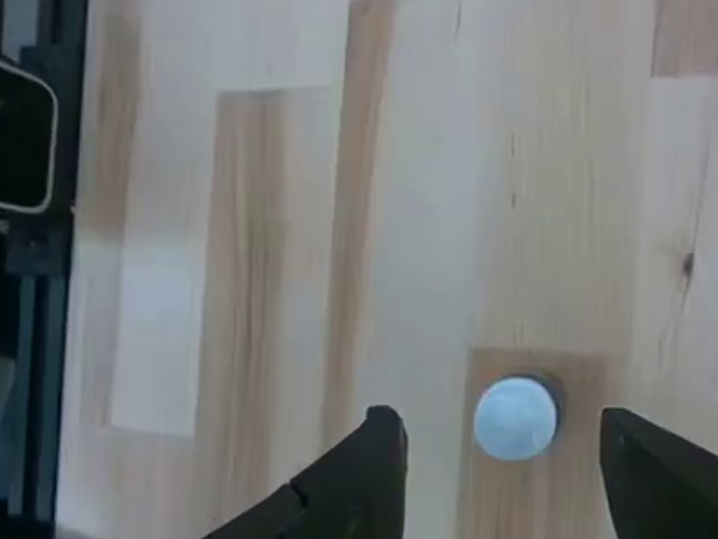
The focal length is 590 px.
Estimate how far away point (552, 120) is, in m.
0.157
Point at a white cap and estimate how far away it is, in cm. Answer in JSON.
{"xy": [516, 409], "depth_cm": 12.2}
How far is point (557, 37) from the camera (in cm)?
15.7
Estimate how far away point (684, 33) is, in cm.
14.8
